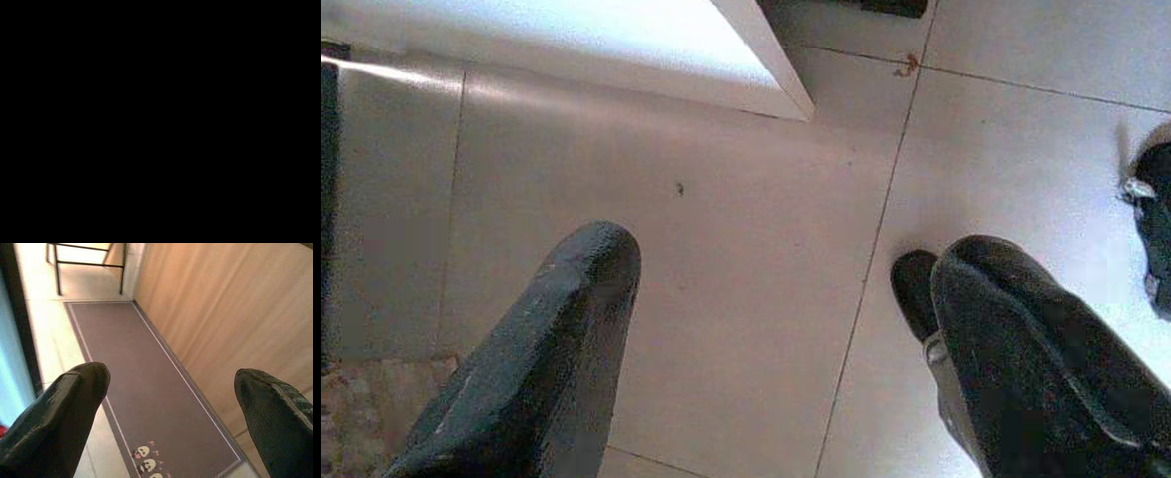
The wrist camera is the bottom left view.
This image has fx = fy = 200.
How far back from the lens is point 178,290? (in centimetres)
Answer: 109 centimetres.
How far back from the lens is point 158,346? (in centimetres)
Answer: 124 centimetres.
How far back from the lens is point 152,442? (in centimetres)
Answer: 84 centimetres.
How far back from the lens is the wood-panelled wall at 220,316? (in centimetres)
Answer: 91 centimetres.
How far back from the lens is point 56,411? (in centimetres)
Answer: 6 centimetres.
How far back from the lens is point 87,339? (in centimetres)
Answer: 110 centimetres.
